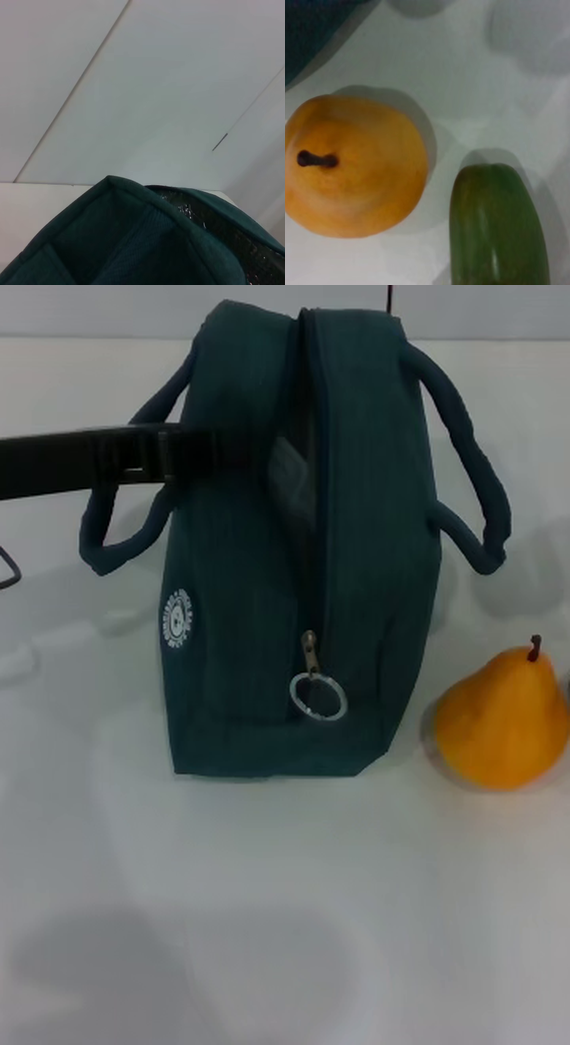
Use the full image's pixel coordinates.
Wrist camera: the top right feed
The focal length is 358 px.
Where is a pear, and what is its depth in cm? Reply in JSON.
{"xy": [349, 167], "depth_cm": 14.5}
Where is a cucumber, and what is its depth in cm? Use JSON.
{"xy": [498, 228], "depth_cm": 16.4}
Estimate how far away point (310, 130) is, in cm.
15.2
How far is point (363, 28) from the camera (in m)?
0.226
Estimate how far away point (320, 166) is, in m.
0.139
